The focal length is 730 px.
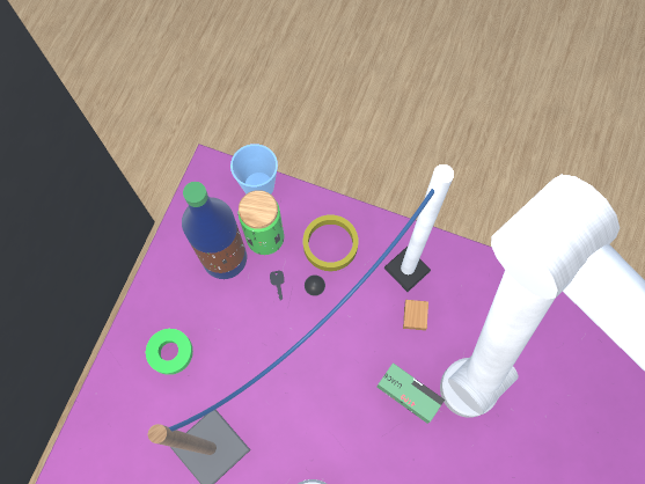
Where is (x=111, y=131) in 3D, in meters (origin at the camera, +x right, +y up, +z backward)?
(-0.596, 0.314, -2.122)

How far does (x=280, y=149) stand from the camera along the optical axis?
2.102 meters

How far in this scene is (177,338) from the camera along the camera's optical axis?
3.947 feet

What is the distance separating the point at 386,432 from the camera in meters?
1.173

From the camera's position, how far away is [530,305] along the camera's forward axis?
0.672 meters

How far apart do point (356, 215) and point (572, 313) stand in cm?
40.7

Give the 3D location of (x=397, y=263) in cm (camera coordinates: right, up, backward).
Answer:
(12.8, -3.7, -124.4)

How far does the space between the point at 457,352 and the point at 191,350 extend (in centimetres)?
43.5

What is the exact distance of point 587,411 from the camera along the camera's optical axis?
1180 millimetres

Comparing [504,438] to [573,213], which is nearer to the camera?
[573,213]

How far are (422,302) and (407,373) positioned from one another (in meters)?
0.125

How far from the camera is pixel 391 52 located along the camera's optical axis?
2200mm

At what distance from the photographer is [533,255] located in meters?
0.555

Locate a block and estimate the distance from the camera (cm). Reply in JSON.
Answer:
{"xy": [416, 315], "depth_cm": 121.1}

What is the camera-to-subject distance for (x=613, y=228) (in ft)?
1.879

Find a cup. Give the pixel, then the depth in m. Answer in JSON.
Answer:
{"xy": [255, 168], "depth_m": 1.295}

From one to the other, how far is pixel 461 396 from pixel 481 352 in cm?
21.4
